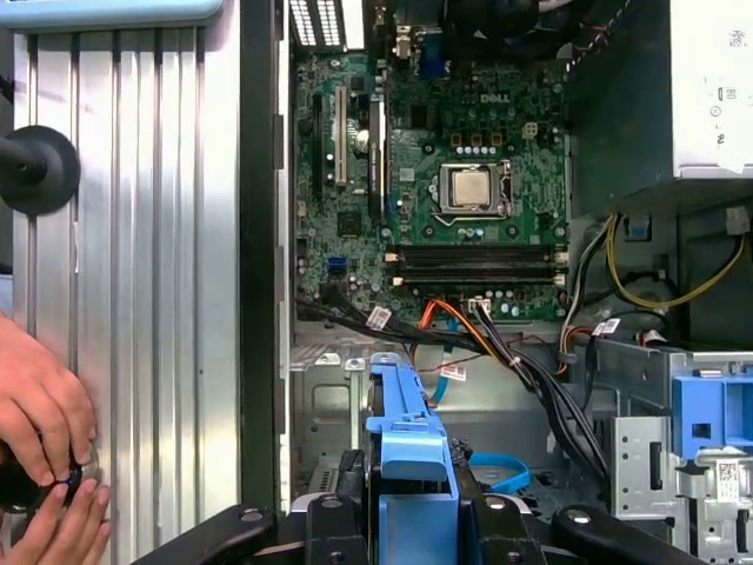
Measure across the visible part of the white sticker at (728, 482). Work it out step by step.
Physical size ~ 2.4 cm
Edges: (728, 462), (728, 502)
Size in pixels = 502 - 462 = 40 px
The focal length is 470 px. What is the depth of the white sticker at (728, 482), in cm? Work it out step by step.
Distance from the camera = focal length * physical size / size in pixels = 470 * 2.4 / 40 = 28.2 cm
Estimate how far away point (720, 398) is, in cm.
26.3
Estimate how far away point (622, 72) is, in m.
0.335
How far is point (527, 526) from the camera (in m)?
0.112
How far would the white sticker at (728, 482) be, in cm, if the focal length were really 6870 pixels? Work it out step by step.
Distance from the camera = focal length * physical size / size in pixels = 6870 * 2.4 / 40 = 412.2 cm
